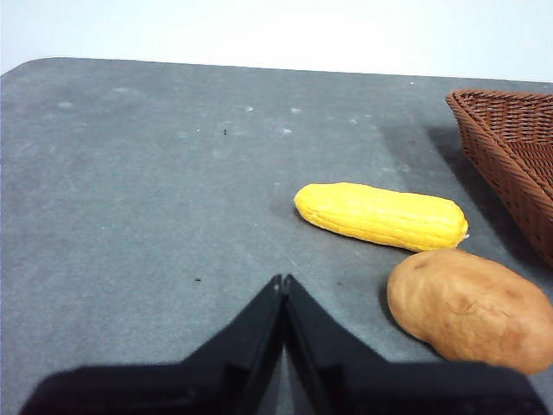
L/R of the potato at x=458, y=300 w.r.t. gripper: right
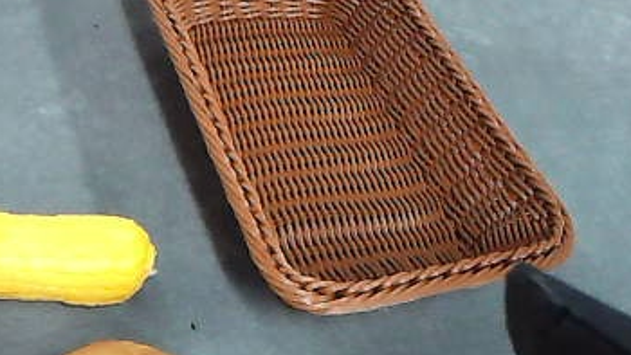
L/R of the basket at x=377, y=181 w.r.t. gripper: right
